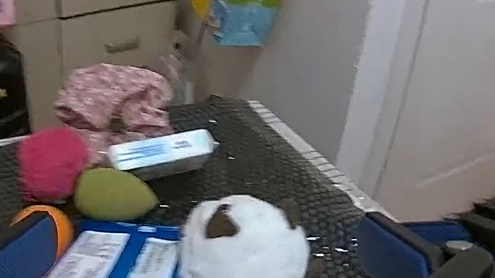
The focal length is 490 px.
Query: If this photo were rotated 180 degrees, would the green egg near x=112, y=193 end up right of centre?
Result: Yes
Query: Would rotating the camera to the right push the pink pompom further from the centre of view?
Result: Yes
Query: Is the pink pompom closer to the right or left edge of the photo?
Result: Left
